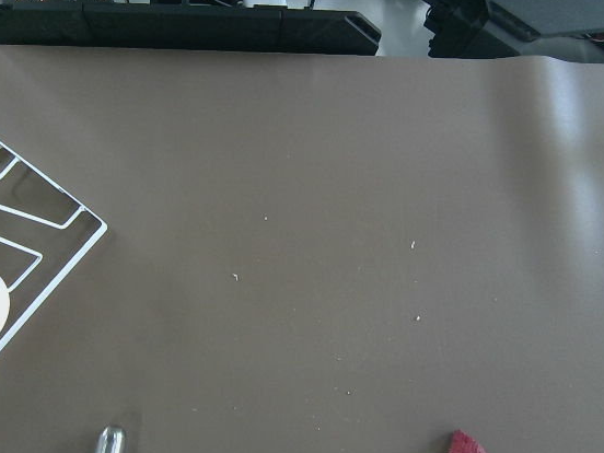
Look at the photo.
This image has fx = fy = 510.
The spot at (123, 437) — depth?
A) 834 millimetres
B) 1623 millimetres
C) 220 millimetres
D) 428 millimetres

D

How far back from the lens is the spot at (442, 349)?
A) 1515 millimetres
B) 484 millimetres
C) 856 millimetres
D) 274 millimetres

B

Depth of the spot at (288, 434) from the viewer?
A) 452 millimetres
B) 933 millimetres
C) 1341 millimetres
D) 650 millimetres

A

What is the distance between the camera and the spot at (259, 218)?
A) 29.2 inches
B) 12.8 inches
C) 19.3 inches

C

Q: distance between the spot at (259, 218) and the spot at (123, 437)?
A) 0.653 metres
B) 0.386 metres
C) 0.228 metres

C

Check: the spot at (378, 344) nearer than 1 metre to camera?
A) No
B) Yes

B

